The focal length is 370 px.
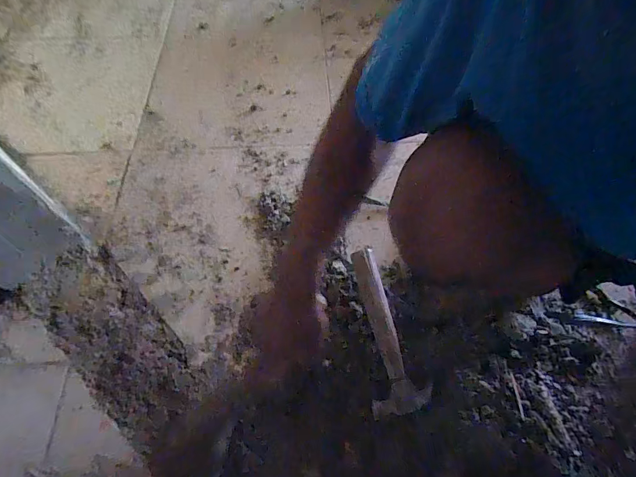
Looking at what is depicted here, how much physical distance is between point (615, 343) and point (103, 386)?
71.0 centimetres

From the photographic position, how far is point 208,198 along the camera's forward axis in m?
0.681

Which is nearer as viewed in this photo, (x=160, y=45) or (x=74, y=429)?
(x=74, y=429)

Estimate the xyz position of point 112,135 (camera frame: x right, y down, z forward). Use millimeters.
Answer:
(-410, -207, 755)

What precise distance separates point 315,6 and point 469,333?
93.8cm

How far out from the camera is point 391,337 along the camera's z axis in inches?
20.33

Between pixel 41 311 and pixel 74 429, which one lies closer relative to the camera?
pixel 74 429

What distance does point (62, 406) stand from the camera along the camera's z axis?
1.639ft

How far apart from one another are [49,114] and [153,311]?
0.516 metres

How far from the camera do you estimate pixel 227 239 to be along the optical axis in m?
0.628

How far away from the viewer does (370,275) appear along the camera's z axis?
0.548 metres

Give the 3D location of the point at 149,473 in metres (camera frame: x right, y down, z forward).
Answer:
(-0.204, 0.285, 0.458)

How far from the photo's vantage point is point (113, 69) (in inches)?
33.29

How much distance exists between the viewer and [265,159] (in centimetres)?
72.4

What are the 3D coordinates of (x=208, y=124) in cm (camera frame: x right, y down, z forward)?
(-22.5, -23.4, 77.0)

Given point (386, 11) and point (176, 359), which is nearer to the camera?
point (176, 359)

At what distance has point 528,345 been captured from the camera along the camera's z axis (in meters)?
0.510

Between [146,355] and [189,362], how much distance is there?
63 mm

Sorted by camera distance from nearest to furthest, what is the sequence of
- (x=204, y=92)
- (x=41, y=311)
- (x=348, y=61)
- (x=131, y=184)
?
(x=41, y=311) → (x=131, y=184) → (x=204, y=92) → (x=348, y=61)

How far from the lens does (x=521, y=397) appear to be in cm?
47.2

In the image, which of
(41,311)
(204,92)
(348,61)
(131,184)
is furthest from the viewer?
(348,61)

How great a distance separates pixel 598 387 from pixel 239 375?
485 millimetres

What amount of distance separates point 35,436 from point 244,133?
22.98 inches
